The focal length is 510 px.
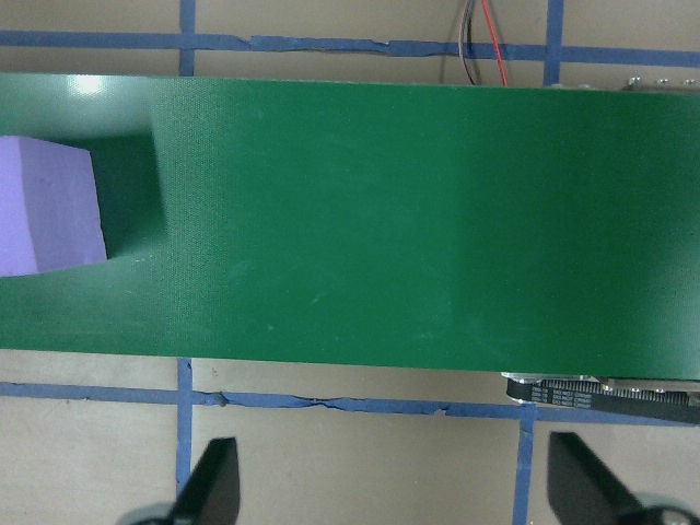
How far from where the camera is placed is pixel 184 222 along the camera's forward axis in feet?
0.886

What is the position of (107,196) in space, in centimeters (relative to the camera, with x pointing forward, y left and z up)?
(26.9, 13.1, 3.5)

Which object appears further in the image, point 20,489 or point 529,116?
point 20,489

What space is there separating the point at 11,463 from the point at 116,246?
213 mm

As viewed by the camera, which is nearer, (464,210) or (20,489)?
(464,210)

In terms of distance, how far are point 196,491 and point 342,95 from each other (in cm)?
20.2

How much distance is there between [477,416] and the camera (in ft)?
1.150

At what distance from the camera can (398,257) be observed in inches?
10.61

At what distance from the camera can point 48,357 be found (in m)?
0.352

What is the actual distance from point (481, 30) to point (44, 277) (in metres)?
0.299

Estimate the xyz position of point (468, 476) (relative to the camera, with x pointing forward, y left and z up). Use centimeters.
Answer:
(35.5, -8.0, -15.1)

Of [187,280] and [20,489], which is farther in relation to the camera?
[20,489]

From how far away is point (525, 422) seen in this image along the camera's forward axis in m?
0.350

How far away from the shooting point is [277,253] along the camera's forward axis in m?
0.270

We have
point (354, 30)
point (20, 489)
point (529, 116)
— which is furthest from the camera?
point (20, 489)

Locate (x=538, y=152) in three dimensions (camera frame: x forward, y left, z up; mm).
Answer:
(262, -95, 57)

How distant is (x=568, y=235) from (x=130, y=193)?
0.233 m

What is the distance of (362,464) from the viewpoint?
356 millimetres

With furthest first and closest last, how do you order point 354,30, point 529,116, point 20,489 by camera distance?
point 20,489, point 354,30, point 529,116

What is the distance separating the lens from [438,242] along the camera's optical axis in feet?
0.881

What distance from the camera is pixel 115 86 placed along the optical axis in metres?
0.263

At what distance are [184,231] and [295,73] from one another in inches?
5.18

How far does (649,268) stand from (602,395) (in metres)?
0.077
